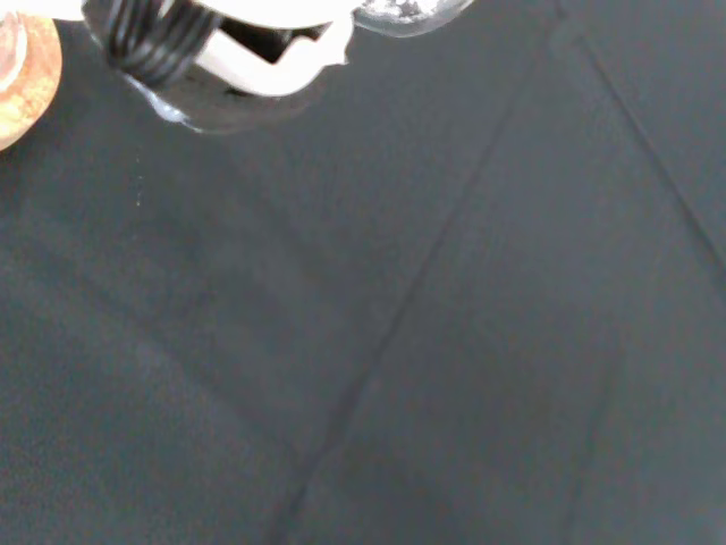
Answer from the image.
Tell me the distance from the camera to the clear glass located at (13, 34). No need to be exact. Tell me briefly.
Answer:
Estimated at 256 millimetres.
